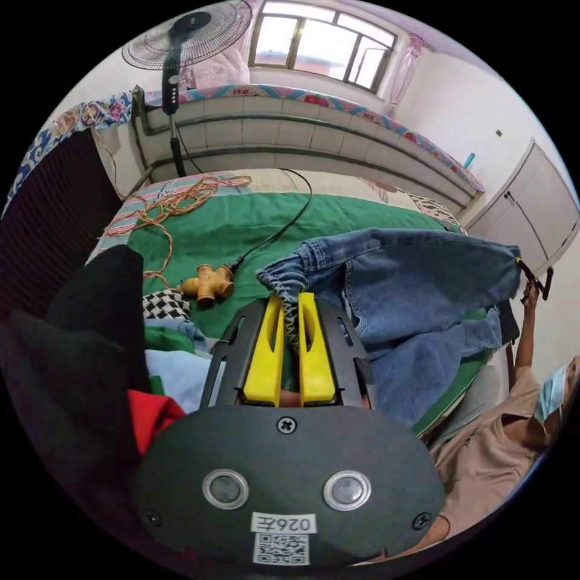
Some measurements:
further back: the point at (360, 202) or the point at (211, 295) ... point at (360, 202)
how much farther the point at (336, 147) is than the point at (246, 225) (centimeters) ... 59.3
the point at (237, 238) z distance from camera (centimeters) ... 45.4
